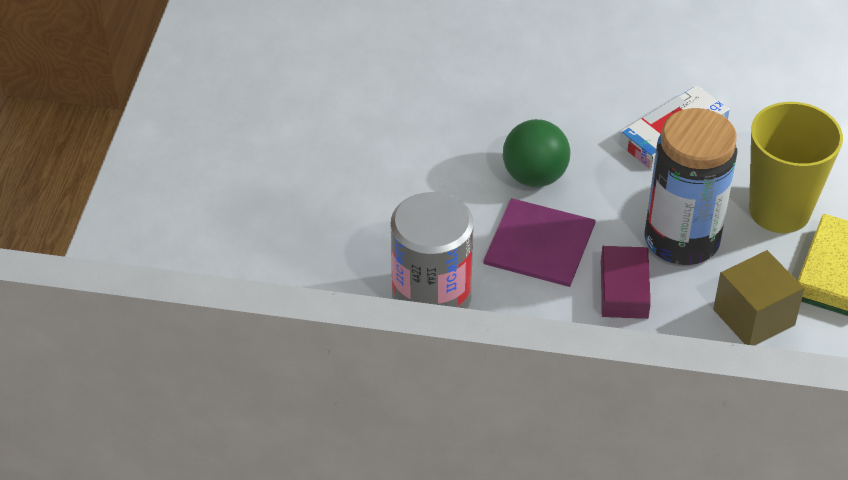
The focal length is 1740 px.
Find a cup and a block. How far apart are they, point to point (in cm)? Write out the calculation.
Cup: pixel (785, 183), depth ≈ 162.3 cm
Block: pixel (758, 298), depth ≈ 156.1 cm
Difference in the image plane ≈ 11.1 cm
Depth difference = 162.3 - 156.1 = 6.2 cm
Distance = sqrt(difference in the image plane^2 + depth difference^2) = sqrt(11.1^2 + 6.2^2) = 12.7 cm
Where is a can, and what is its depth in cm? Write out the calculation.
Pixel: (432, 250)
Opposite edges: (391, 248), (472, 251)
Size in pixels = sqrt((472 - 391)^2 + (251 - 248)^2) = 81 px
Physical size ≈ 7.2 cm
Distance = focal length * physical size / size in pixels = 1740 * 7.2 / 81 = 154.7 cm
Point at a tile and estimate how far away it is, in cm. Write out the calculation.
Pixel: (539, 242)
Opposite edges: (497, 230), (582, 253)
Size in pixels = sqrt((582 - 497)^2 + (253 - 230)^2) = 88 px
Physical size ≈ 8.5 cm
Distance = focal length * physical size / size in pixels = 1740 * 8.5 / 88 = 168.1 cm
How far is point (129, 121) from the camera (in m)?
1.790
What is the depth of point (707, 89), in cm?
182.1
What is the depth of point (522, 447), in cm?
89.4
